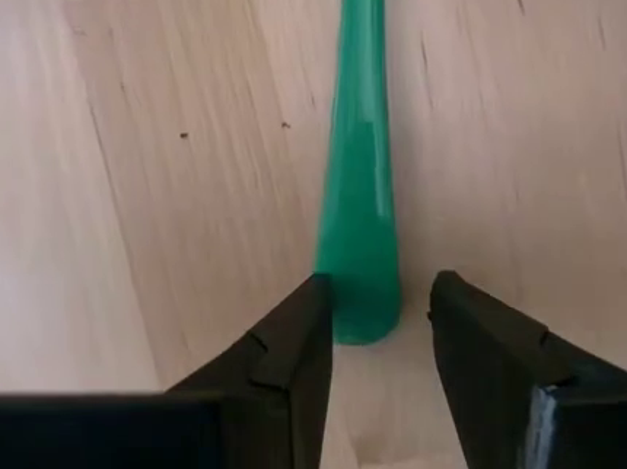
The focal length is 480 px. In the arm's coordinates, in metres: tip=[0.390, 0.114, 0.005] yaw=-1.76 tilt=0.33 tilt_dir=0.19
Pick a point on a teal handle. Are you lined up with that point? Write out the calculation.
Teal handle: pixel (356, 257)
Spot straight below the gripper: (382, 295)
Gap right in the picture ≈ -0.006 m
Gap up in the picture ≈ 0.009 m
Picture right, in the arm's axes = (cos(yaw), sin(yaw)) = (cos(-1.76), sin(-1.76)) = (-0.188, -0.982)
Picture up, in the arm's axes = (-sin(yaw), cos(yaw)) = (0.982, -0.188)
Move = gap right × picture right + gap up × picture up = -0.006 × (-0.188, -0.982) + 0.009 × (0.982, -0.188) = (0.010, 0.004) m
Goal = tip + move = (0.390, 0.114) + (0.010, 0.004) = (0.400, 0.118) m
Distance to move = √(0.010² + 0.004²) = 0.011 m
Lined up (within 0.02 m)? 0.011 < 0.02, so yes
